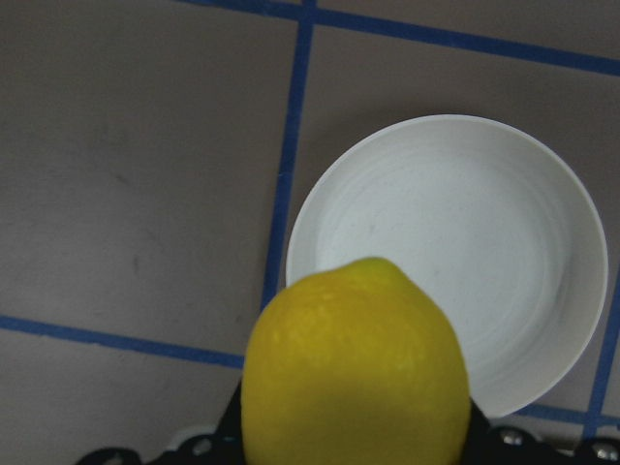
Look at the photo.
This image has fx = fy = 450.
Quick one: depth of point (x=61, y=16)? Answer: 292 mm
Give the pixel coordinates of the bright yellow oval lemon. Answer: (x=356, y=374)
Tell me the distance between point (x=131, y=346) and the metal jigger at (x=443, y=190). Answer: no metal jigger visible
